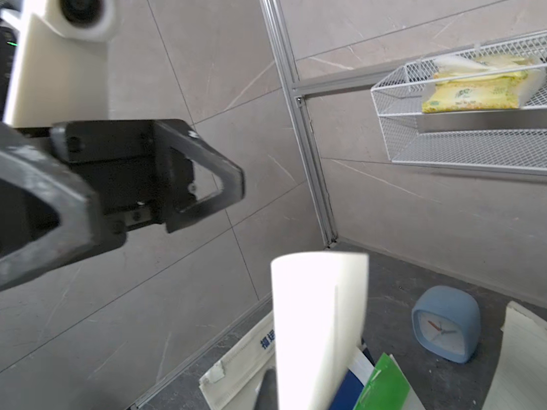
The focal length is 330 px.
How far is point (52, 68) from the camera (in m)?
0.170
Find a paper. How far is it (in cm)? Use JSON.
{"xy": [543, 390], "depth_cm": 25.4}
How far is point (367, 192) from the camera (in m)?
0.853
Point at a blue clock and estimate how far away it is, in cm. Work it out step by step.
Position in the image: (447, 308)
Edges: (432, 352), (463, 291)
Apparent size = √((463 − 432)² + (352 − 291)²) = 68 px
Physical size ≈ 11.0 cm
Distance from the camera = focal length × physical size ÷ apparent size = 330 × 11.0 ÷ 68 = 53.4 cm
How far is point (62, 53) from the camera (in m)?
0.170
